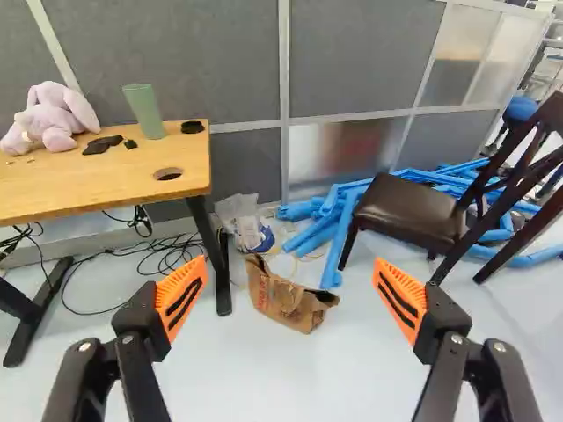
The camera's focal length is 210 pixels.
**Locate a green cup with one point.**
<145, 110>

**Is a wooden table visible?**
yes

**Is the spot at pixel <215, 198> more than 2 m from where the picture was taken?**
no

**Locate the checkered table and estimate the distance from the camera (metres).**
I don't see the checkered table anywhere in the frame.

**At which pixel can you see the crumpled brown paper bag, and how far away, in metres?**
<287, 294>, 0.81 m

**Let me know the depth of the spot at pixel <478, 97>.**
Its depth is about 1.37 m.

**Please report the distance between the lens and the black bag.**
This photo doesn't show any black bag.

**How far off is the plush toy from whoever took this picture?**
The depth is 0.68 m.

